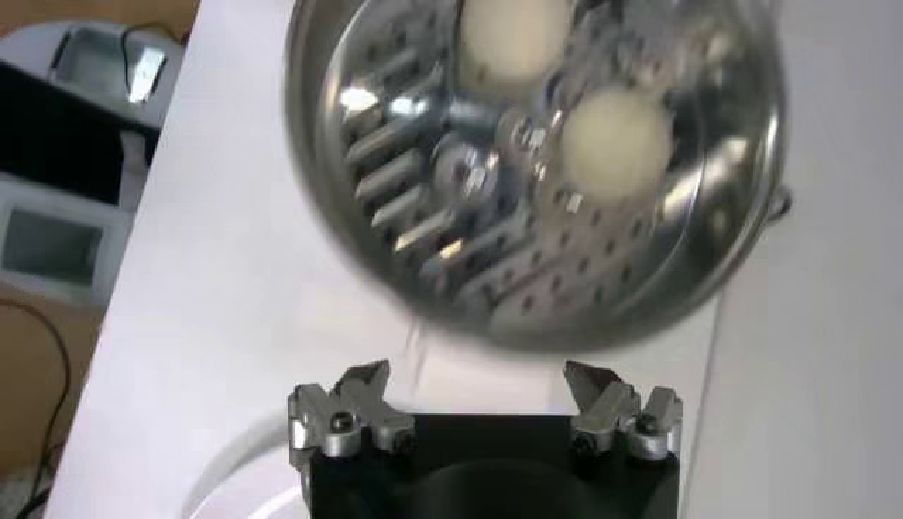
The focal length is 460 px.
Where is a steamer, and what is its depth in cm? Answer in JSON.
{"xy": [425, 213], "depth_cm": 32.1}
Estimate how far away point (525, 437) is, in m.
0.152
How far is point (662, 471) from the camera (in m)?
0.135
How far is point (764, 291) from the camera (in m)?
0.507
